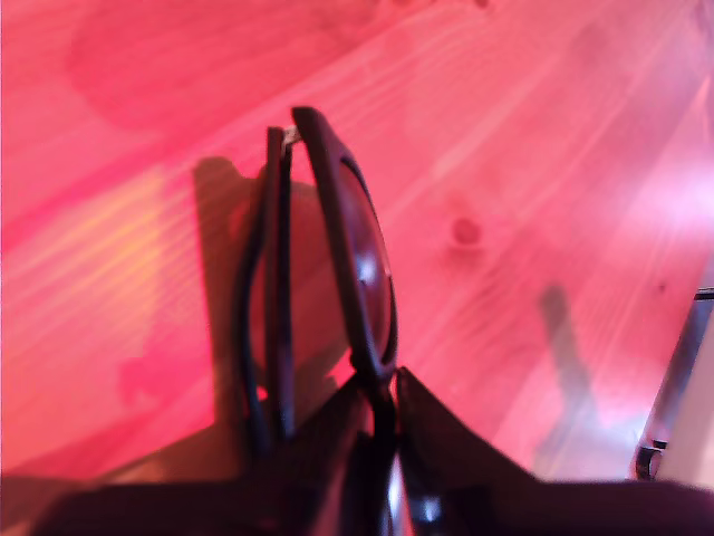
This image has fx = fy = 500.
Pixel <373, 143> vs pixel <39, 106>: how much deeper into the scene is the first, in inches?
2.3

Estimate the distance that separates pixel <532, 420> and pixel <304, 386>. Measure in inches.
4.3

What distance separates pixel <552, 147> from the camera, in inches?
9.3

Pixel <328, 217> closer than pixel <532, 420>?
Yep

Let me check the distance from pixel <471, 113> to pixel <328, 217>. Measure in inches.
4.8

From the camera's point of view, is pixel <304, 386> more than 3 inches away?
Yep

